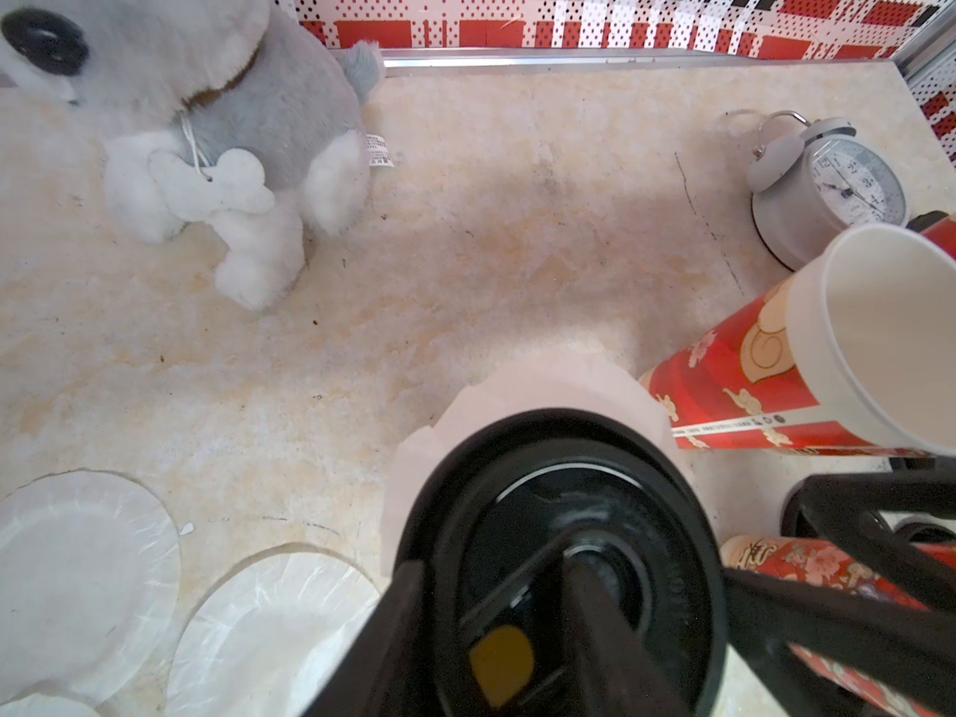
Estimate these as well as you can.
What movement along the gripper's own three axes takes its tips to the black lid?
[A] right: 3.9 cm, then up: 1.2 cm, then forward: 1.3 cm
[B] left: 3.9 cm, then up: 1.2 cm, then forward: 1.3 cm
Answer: [A]
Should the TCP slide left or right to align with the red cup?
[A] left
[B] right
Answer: [B]
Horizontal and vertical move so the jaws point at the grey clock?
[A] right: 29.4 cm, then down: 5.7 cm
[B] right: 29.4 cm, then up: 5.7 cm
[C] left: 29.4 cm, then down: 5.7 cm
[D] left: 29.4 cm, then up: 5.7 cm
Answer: [B]
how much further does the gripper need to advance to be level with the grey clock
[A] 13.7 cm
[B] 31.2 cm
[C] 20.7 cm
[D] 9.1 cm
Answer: [B]
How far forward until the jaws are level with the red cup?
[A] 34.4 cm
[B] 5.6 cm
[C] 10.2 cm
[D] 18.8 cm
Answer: [C]
